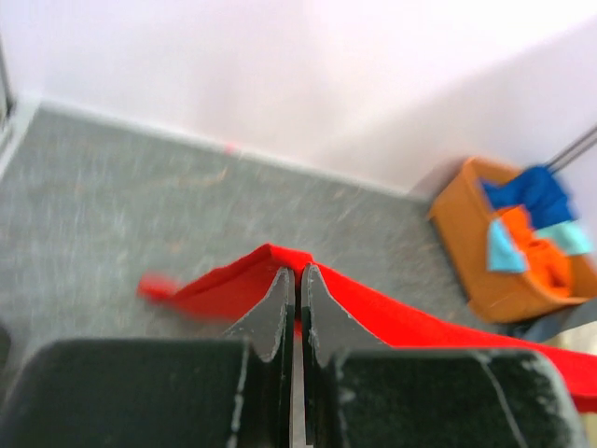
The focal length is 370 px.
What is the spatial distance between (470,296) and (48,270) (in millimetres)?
791

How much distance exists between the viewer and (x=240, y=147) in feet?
2.615

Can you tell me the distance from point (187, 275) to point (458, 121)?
65.2cm

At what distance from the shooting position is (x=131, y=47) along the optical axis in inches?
23.75

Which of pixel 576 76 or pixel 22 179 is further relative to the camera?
pixel 576 76

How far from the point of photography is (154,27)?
583 mm

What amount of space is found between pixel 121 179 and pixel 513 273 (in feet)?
2.440

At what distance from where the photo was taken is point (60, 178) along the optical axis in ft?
1.920

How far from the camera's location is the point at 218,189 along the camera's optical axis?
28.08 inches

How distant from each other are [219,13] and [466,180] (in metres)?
0.608

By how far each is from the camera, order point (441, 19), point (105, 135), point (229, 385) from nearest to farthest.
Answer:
point (229, 385)
point (441, 19)
point (105, 135)

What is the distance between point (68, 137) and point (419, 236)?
76.2 centimetres

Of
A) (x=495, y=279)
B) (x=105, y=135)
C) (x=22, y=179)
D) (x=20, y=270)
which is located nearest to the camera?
(x=20, y=270)

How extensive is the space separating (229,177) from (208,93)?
0.163 meters

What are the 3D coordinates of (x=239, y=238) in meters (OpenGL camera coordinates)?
(-0.117, -0.024, -0.666)

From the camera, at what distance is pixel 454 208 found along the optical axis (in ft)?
2.815

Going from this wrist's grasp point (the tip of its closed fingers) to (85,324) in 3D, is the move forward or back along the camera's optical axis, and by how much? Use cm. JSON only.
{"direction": "forward", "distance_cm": 33.1}

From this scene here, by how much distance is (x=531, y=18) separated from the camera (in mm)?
638

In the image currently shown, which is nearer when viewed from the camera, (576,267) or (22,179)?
(22,179)

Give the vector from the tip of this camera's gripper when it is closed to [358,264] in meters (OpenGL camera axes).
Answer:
(0.114, -0.062, -0.603)

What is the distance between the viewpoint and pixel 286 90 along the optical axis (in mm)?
700

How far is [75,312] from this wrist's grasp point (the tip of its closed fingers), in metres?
0.462

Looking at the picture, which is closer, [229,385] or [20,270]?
[229,385]

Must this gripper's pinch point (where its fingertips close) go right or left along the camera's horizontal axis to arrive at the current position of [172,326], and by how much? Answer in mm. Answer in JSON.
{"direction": "left", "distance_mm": 188}

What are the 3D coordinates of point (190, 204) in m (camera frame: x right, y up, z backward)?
(-0.204, 0.037, -0.662)

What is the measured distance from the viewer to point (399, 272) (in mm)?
790

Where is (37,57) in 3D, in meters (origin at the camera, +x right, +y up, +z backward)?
(-0.441, 0.279, -0.601)
